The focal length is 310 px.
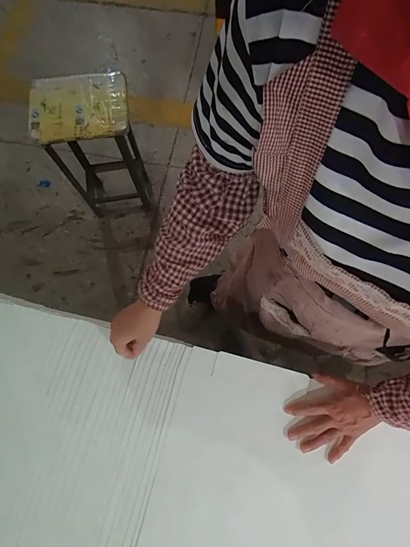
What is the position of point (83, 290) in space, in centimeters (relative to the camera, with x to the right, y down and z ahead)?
(-55.2, 7.9, 139.5)

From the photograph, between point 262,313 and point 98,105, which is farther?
point 98,105

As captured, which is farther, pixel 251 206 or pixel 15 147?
pixel 15 147

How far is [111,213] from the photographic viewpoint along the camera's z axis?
151.3cm

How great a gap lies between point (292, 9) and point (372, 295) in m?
0.206

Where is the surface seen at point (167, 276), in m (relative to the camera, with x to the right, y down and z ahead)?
(-0.057, 0.004, 0.464)

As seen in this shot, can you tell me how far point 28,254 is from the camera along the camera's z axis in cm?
145.0

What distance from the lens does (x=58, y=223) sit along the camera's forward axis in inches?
59.98

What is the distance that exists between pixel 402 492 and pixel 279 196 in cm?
57.5

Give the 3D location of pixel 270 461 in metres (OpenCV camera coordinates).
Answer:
(0.129, 0.368, 0.600)

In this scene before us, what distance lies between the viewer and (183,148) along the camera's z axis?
1569mm

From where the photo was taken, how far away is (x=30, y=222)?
5.057 ft

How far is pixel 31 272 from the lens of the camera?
1438mm

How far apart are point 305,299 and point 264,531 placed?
42.6 cm

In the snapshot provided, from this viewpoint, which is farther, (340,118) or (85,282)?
(85,282)

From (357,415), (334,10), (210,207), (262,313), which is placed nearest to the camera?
(334,10)

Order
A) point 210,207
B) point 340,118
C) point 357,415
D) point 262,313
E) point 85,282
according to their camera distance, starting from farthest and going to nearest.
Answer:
point 85,282 > point 262,313 > point 357,415 > point 210,207 > point 340,118

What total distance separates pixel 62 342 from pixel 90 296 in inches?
33.65

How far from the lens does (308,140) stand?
0.222 metres

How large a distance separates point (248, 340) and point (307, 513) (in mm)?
792

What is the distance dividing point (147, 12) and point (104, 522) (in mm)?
2209

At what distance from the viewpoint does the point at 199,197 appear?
1.338 feet

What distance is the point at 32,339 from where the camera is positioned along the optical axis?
58.4cm
